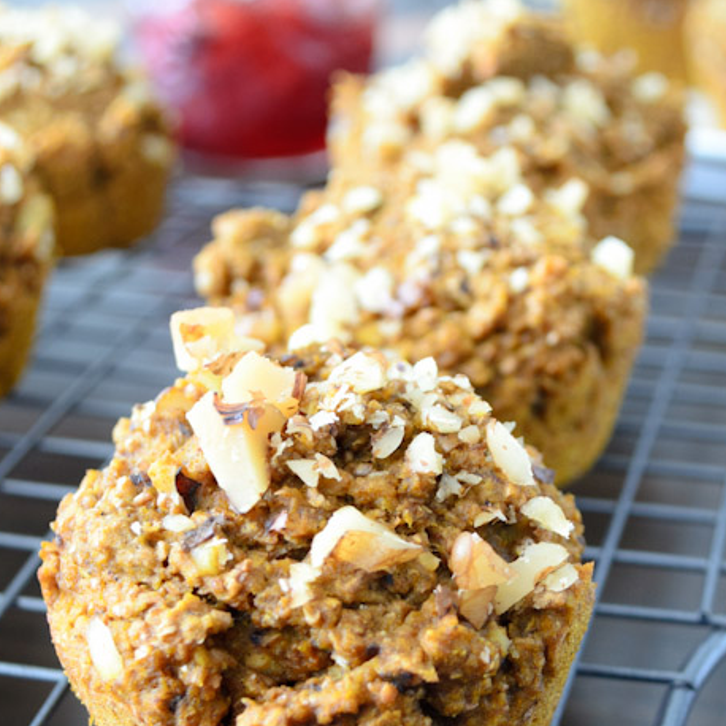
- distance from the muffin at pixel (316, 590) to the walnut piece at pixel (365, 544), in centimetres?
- 0.9 cm
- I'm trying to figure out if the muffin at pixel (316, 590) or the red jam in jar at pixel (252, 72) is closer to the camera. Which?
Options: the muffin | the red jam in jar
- the muffin
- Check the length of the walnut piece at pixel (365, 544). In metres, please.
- 0.017 m
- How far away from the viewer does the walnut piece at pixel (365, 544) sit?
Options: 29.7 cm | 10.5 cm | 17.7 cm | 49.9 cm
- 29.7 cm
